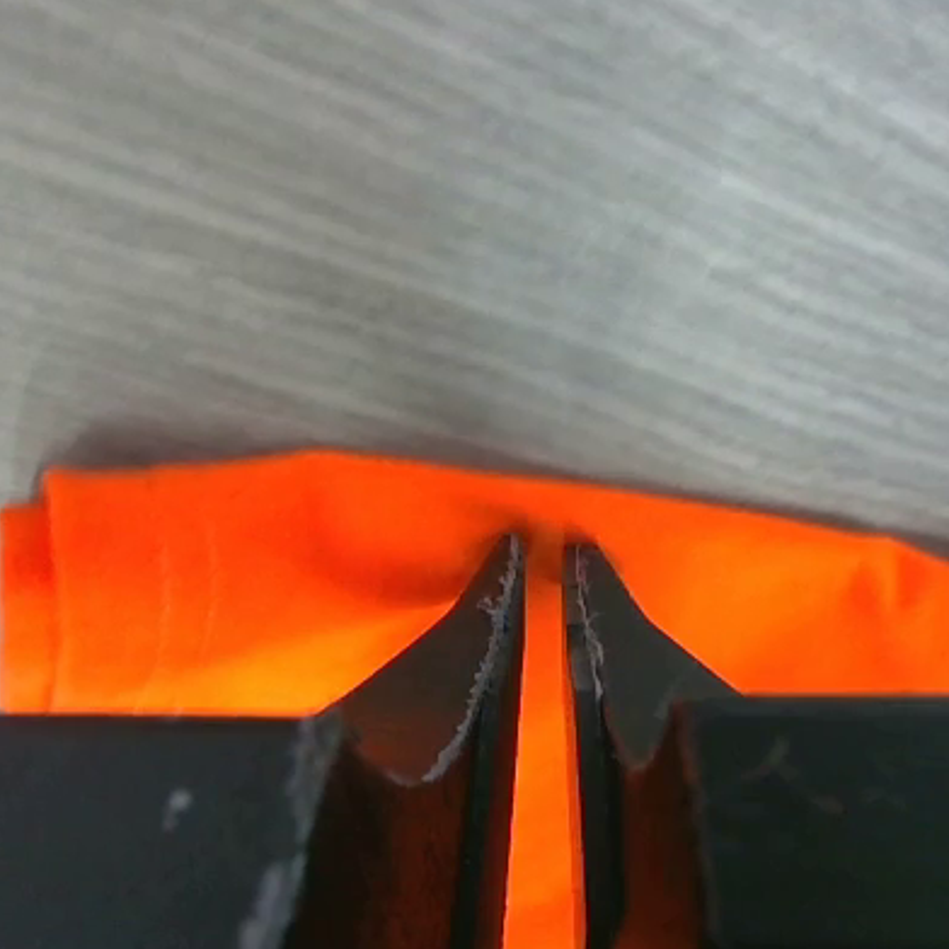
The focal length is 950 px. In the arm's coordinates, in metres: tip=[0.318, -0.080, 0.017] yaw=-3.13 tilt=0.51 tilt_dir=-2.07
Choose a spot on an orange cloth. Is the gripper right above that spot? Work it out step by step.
Orange cloth: at (252, 587)
Where the gripper would land: (537, 536)
Error right in the image ≈ -0.044 m
Error up in the image ≈ 0.003 m
Image right, in the arm's axes = (cos(yaw), sin(yaw)) = (cos(-3.13), sin(-3.13)) = (-1.000, -0.012)
Image up, in the arm's axes = (-sin(yaw), cos(yaw)) = (0.012, -1.000)
Move = error right * image right + error up * image up = -0.044 * (-1.000, -0.012) + 0.003 * (0.012, -1.000) = (0.044, -0.002) m
Goal = tip + move = (0.318, -0.080) + (0.044, -0.002) = (0.362, -0.082) m
Distance to move = sqrt(0.044^2 + (-0.002)^2) = 0.044 m
Lined up (within 0.02 m)? 0.044 >= 0.02, so no
